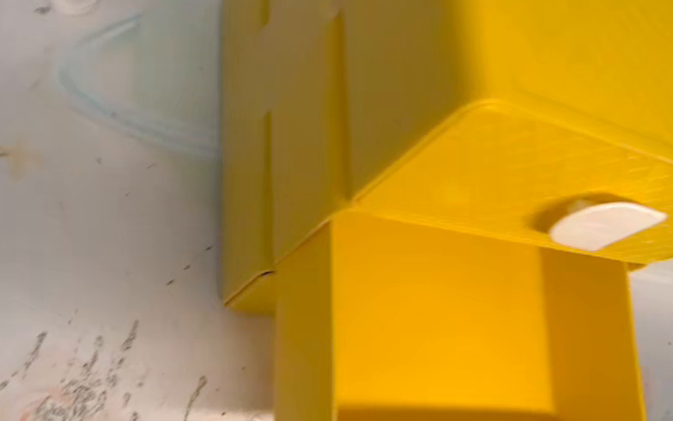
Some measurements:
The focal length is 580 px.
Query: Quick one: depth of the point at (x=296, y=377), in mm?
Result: roughly 234 mm
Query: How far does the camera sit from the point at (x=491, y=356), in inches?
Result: roughly 12.1 in
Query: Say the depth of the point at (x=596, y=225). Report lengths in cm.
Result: roughly 22.7 cm
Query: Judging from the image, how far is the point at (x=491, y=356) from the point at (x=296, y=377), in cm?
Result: roughly 12.6 cm
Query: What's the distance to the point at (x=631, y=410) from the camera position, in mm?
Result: roughly 282 mm
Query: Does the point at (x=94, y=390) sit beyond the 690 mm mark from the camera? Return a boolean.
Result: false
